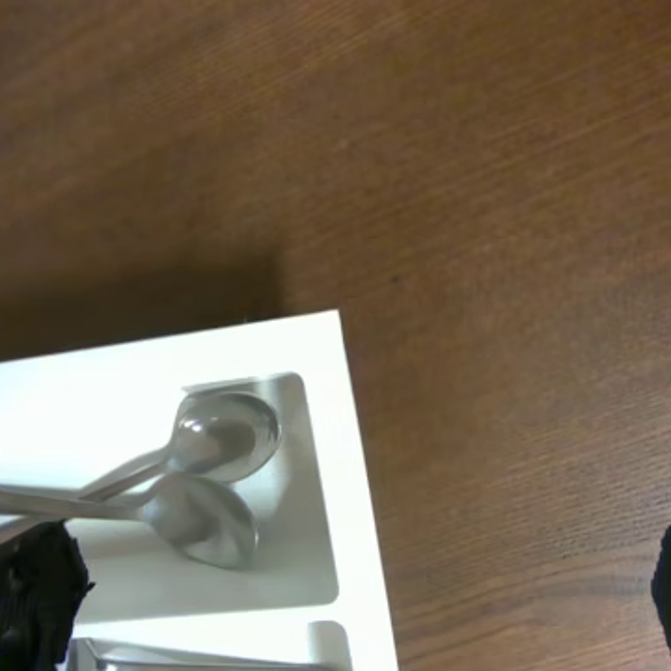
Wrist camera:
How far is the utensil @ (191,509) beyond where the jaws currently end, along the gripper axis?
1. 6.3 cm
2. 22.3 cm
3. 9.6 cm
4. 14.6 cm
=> 4
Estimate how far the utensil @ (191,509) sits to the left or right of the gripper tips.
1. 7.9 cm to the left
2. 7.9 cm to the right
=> 1
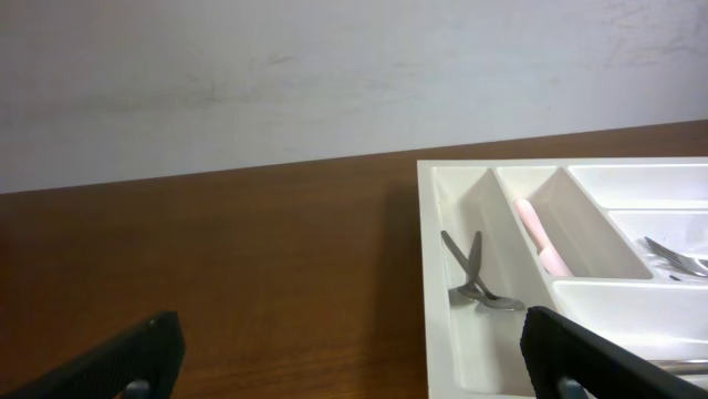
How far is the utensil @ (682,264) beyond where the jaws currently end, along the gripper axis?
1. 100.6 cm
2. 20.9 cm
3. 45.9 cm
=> 2
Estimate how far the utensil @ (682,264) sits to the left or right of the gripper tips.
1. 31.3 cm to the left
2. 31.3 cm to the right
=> 2
